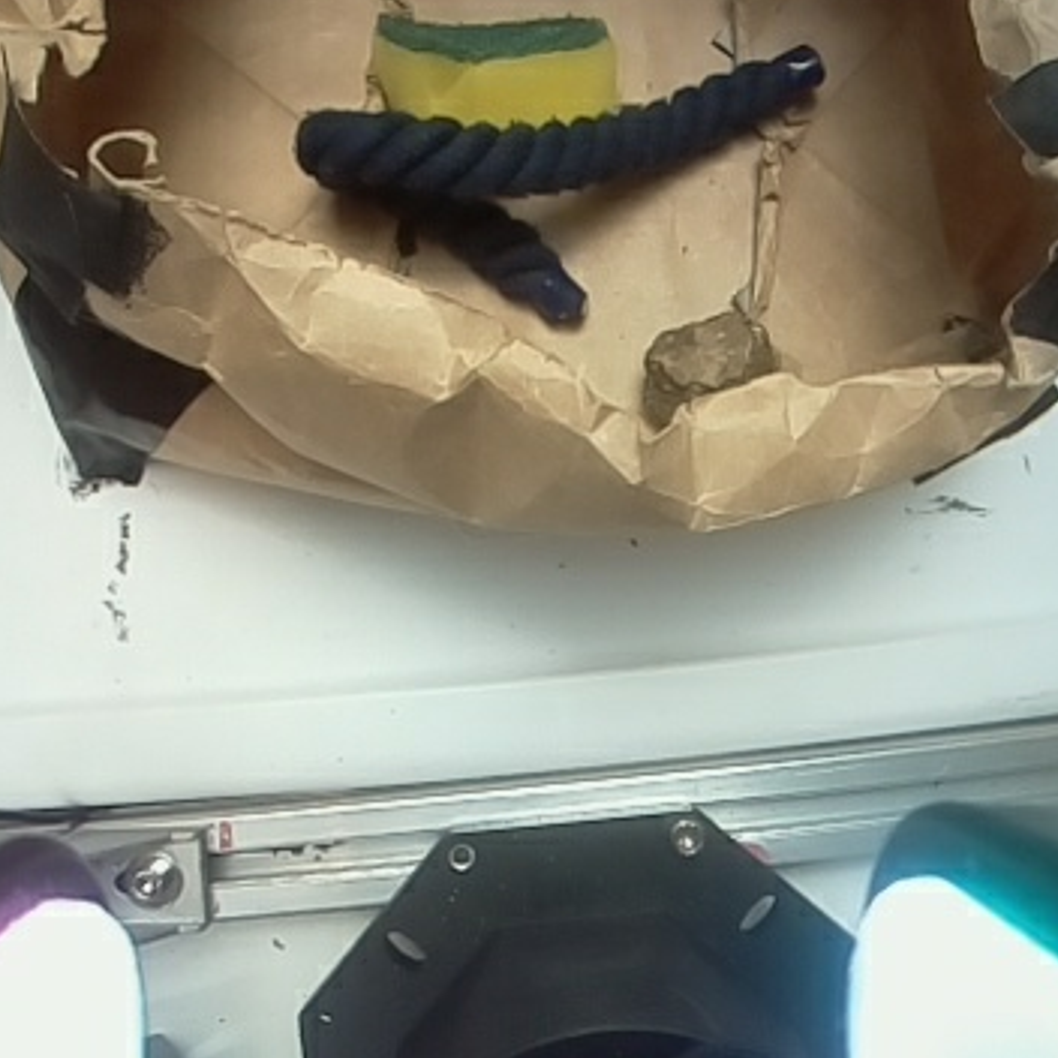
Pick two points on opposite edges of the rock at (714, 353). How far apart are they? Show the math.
Real size ~ 3.5 cm
Opposite edges: (645, 386), (765, 330)
Size in pixels = sqrt((765 - 645)**2 + (386 - 330)**2) = 132 px
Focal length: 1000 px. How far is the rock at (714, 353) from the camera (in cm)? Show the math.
Distance = focal length * real size / size in pixels = 1000 * 3.5 / 132 = 26.5 cm
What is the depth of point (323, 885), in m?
0.285
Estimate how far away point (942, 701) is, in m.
0.282
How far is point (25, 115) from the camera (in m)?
0.188
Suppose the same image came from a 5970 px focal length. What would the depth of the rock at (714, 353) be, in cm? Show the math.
Distance = focal length * real size / size in pixels = 5970 * 3.5 / 132 = 158.3 cm
